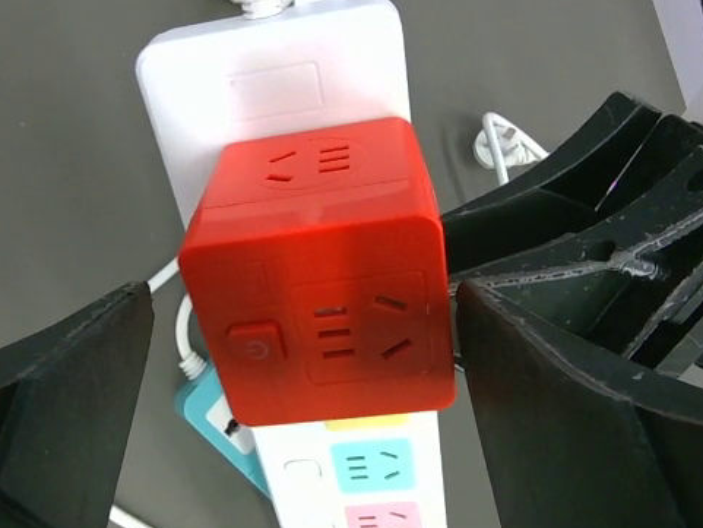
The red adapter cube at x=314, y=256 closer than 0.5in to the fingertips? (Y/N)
N
